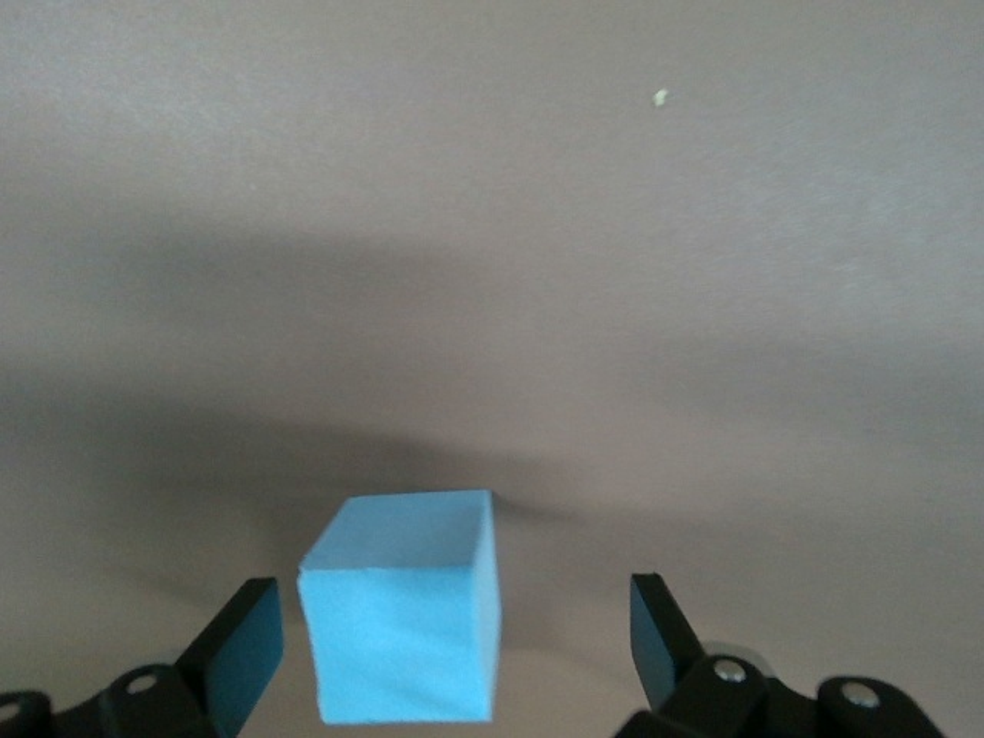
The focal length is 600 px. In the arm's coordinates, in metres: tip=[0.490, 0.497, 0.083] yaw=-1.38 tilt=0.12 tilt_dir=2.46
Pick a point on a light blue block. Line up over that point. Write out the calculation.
Light blue block: pixel (397, 585)
Where the gripper would land: (487, 475)
Offset right in the picture ≈ -0.023 m
Offset up in the picture ≈ -0.013 m
Picture right, in the arm's axes = (cos(yaw), sin(yaw)) = (cos(-1.38), sin(-1.38)) = (0.190, -0.982)
Picture up, in the arm's axes = (-sin(yaw), cos(yaw)) = (0.982, 0.190)
Move = offset right · picture right + offset up · picture up = -0.023 · (0.190, -0.982) + (-0.013) · (0.982, 0.190) = (-0.017, 0.020) m
Goal = tip + move = (0.490, 0.497) + (-0.017, 0.020) = (0.473, 0.517) m
Length of the move = √((-0.017)² + 0.020²) = 0.026 m
Already lined up (within 0.02 m)? 0.026 ≥ 0.02, so no
